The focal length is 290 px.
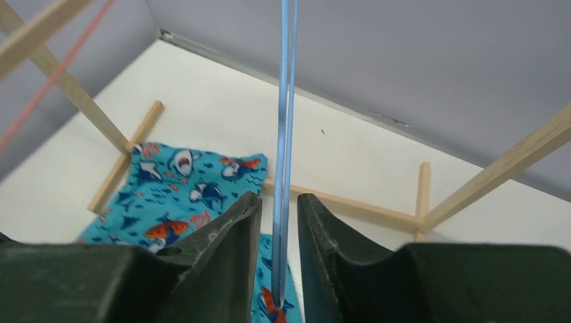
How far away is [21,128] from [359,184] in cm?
73.2

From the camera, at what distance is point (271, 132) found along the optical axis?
2.104 feet

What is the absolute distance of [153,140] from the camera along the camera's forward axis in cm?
63.5

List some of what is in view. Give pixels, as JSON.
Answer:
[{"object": "thin blue wire hanger", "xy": [285, 101]}]

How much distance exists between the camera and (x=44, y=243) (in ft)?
1.74

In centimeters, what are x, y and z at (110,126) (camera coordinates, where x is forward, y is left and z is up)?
(52.7, 31.7, 6.1)

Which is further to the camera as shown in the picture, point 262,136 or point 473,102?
point 262,136

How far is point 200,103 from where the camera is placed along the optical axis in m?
0.68

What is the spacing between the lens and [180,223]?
0.53 metres

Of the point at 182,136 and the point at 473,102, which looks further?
the point at 182,136

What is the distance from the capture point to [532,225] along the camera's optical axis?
0.53 metres

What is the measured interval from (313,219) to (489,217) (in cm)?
58.5

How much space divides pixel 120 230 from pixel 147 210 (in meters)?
0.06

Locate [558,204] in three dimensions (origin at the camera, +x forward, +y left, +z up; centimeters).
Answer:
(55.0, -52.7, -8.4)

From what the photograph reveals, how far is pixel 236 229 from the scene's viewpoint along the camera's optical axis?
0.299 feet

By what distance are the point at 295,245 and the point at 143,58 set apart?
0.62 m

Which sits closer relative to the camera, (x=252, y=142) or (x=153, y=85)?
(x=252, y=142)

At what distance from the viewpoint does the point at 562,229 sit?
526 mm
